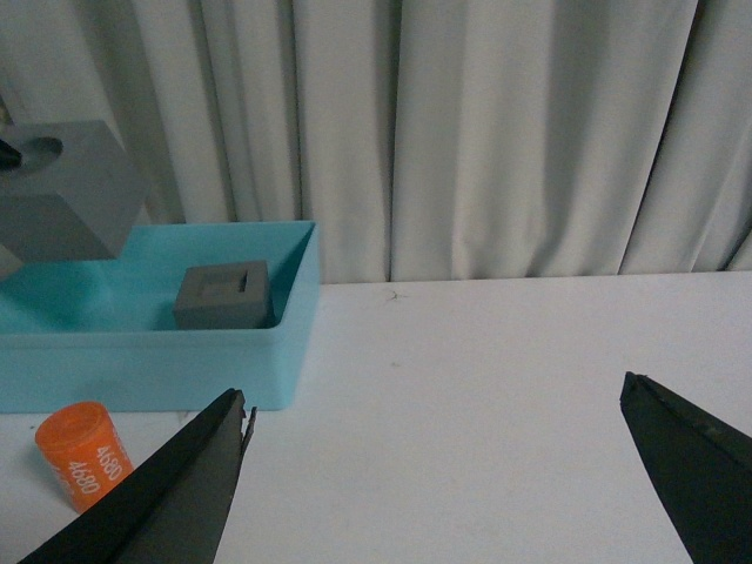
the orange cylinder left/right of gripper: left
fingertip plane to the orange cylinder: 157 mm
wrist-cam vertical offset from the gripper axis to the orange cylinder: down: 192 mm
